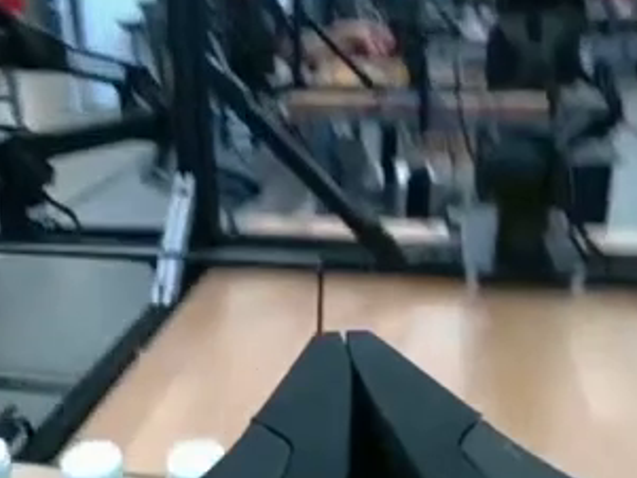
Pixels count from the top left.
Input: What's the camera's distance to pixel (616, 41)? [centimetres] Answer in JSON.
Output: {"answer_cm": 56.5}
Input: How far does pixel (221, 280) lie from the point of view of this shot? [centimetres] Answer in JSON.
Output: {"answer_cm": 76.4}
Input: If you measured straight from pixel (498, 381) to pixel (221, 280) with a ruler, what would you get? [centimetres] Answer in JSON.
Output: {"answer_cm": 33.2}
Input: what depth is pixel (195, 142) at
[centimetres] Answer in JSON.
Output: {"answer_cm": 77.6}
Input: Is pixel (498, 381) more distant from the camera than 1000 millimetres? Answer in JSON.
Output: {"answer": false}
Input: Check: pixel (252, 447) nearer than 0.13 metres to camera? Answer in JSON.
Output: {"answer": true}
